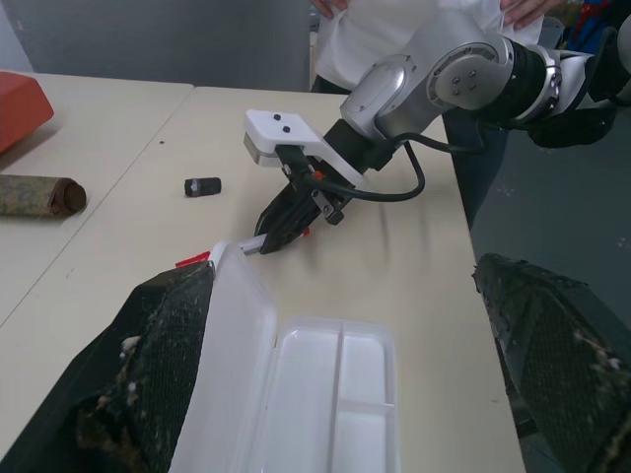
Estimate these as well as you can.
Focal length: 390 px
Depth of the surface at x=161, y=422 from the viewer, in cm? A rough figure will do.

Approximately 7 cm.

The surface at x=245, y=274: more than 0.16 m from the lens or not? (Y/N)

Y.

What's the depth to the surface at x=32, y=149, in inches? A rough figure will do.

It's about 18 in away.

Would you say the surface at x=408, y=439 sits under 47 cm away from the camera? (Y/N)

Y.

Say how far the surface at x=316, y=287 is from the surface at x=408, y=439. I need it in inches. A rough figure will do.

5 in

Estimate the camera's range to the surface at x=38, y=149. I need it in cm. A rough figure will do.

I'd say 47 cm.

